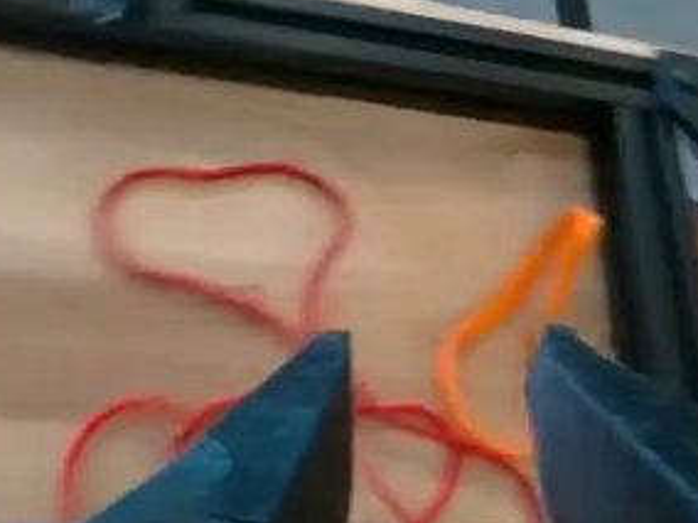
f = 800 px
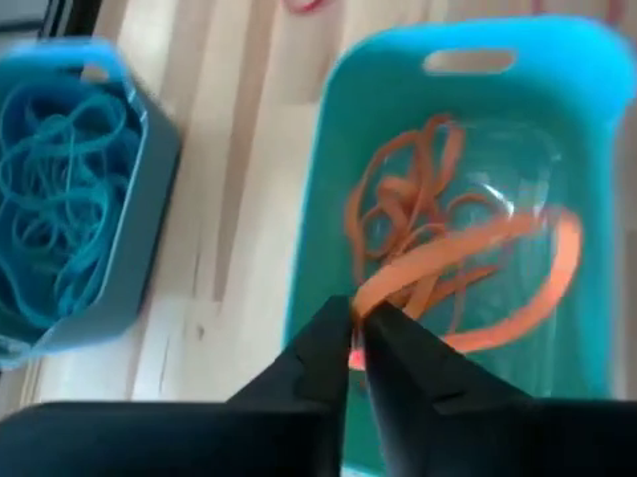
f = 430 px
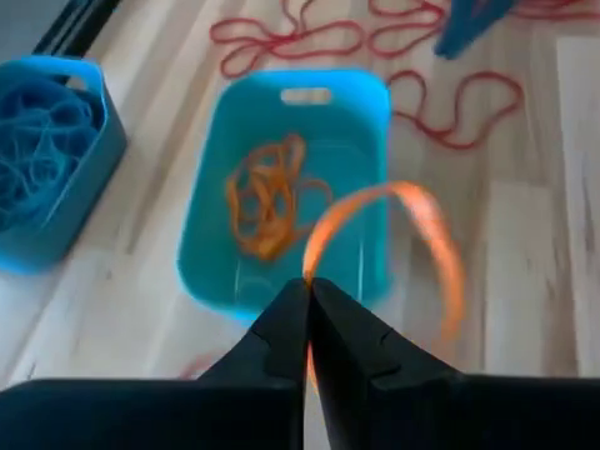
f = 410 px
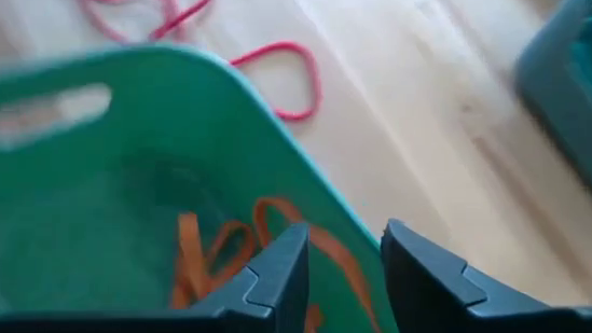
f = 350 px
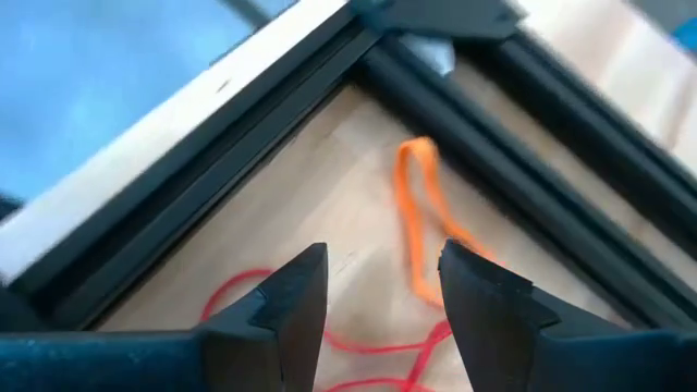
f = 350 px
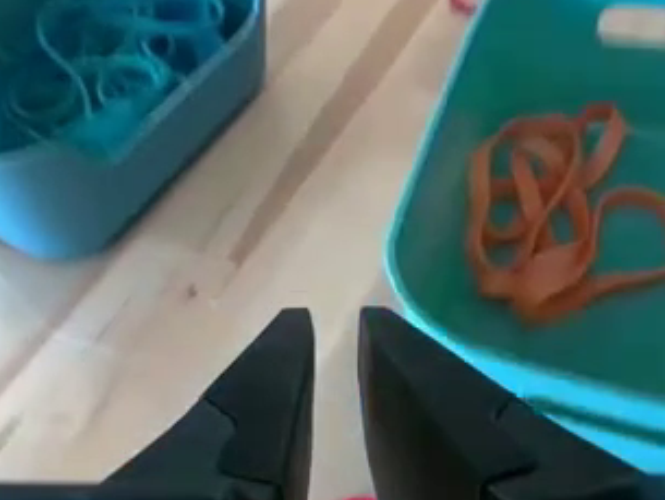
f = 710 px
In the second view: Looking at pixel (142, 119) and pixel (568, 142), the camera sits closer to pixel (568, 142).
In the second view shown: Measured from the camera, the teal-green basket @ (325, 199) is 16.6 centimeters away.
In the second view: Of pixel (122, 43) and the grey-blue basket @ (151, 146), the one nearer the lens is the grey-blue basket @ (151, 146).
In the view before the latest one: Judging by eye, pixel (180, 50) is 14.2 centimeters from the camera.
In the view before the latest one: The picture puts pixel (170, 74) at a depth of 13.7 centimeters.
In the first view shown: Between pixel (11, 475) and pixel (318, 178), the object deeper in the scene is pixel (318, 178).
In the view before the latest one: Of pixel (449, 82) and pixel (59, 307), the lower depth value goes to pixel (59, 307).
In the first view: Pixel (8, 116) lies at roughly 20.7 centimeters from the camera.
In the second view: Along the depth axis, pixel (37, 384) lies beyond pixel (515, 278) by 6.5 centimeters.
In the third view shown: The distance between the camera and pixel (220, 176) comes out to 23.9 centimeters.
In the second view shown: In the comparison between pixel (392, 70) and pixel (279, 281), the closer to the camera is pixel (392, 70).
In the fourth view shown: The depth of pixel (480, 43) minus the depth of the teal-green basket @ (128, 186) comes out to 6.0 centimeters.
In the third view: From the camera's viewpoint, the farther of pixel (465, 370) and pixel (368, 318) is pixel (465, 370).
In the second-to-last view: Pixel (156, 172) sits 10.6 centimeters from the camera.
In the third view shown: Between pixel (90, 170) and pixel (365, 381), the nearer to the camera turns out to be pixel (365, 381).
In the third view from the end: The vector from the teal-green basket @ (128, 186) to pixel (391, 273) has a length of 11.9 centimeters.
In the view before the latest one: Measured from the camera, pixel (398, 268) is 13.7 centimeters away.
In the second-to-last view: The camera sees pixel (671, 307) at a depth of 14.8 centimeters.
